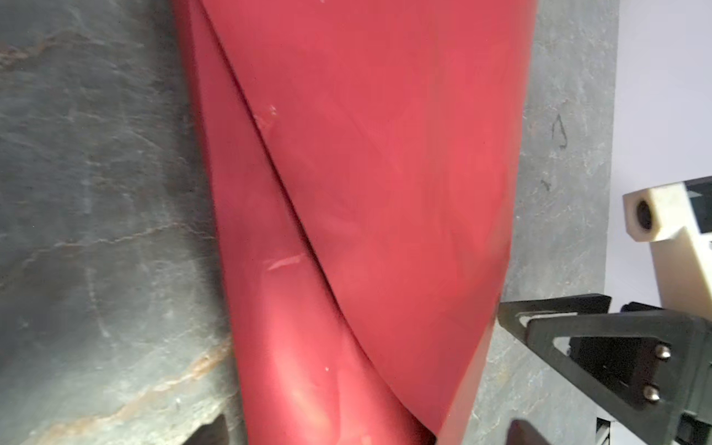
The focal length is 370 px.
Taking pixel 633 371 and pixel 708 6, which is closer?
pixel 633 371

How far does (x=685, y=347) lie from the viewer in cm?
18.3

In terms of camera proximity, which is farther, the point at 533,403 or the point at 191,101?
the point at 533,403

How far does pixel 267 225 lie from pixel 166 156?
42 mm

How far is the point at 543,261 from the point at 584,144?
0.18m

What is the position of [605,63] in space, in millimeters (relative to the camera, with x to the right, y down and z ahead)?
(343, -204, 516)

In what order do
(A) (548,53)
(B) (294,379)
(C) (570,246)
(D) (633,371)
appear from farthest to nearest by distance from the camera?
(C) (570,246)
(A) (548,53)
(D) (633,371)
(B) (294,379)

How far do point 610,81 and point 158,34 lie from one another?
1.993 feet

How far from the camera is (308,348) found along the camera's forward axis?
14.3 cm

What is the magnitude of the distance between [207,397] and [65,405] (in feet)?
0.15

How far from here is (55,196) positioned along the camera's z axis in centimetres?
11.1

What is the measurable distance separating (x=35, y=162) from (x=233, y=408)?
0.11 m

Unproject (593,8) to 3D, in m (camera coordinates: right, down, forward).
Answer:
(0.297, -0.250, 0.473)

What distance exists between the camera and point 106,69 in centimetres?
11.9

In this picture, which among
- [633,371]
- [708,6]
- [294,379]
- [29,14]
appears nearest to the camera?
[29,14]

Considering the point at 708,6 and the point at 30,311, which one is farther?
the point at 708,6

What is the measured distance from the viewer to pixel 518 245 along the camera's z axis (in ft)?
1.10

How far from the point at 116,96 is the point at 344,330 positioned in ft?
0.37

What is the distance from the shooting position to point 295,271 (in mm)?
138

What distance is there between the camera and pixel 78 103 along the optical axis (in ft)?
0.38

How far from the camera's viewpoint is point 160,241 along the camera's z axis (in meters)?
0.13

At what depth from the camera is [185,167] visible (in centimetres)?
13.6

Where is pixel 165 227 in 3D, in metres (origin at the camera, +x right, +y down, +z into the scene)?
(-0.067, 0.002, 0.132)
